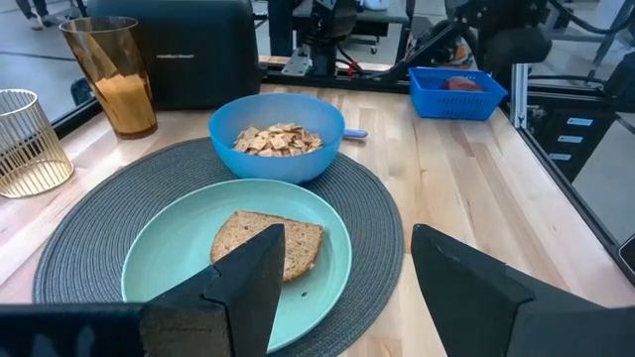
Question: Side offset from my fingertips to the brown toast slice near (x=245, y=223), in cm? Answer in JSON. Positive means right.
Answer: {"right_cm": -8.8}

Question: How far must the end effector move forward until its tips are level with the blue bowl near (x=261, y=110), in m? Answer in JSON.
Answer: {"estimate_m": 0.389}

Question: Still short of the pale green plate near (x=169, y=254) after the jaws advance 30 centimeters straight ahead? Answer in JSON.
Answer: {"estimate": false}

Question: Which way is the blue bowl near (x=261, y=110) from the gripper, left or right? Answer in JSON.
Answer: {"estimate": "left"}

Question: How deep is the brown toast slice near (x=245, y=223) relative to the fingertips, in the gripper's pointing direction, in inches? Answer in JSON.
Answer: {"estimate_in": 7.9}

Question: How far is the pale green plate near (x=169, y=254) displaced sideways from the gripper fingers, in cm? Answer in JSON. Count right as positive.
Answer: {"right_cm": -15.5}

